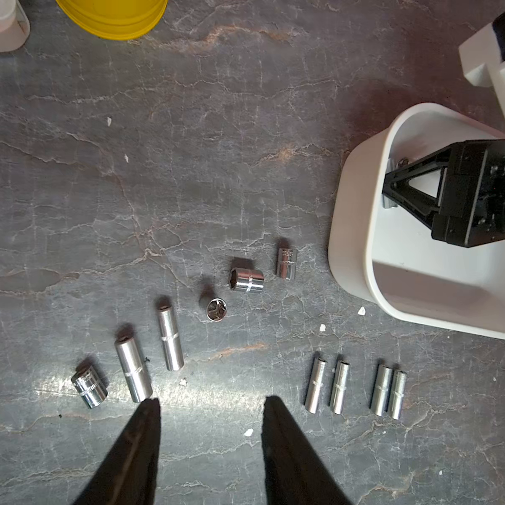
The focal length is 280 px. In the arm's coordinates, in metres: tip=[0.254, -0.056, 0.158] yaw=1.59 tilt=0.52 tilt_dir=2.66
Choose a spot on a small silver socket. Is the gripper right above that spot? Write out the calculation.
Small silver socket: at (388, 204)
Going straight down, the gripper lands at: (164, 315)
Gap right in the picture ≈ 0.228 m
Gap up in the picture ≈ 0.093 m
Picture right, in the arm's axes = (cos(yaw), sin(yaw)) = (cos(1.59), sin(1.59)) = (-0.019, 1.000)
Picture up, in the arm's axes = (-sin(yaw), cos(yaw)) = (-1.000, -0.019)
Move = gap right × picture right + gap up × picture up = 0.228 × (-0.019, 1.000) + 0.093 × (-1.000, -0.019) = (-0.097, 0.226) m
New position = tip + move = (0.254, -0.056) + (-0.097, 0.226) = (0.157, 0.170) m
Distance to move = √((-0.097)² + 0.226²) = 0.246 m
Lined up (within 0.02 m)? 0.246 ≥ 0.02, so no
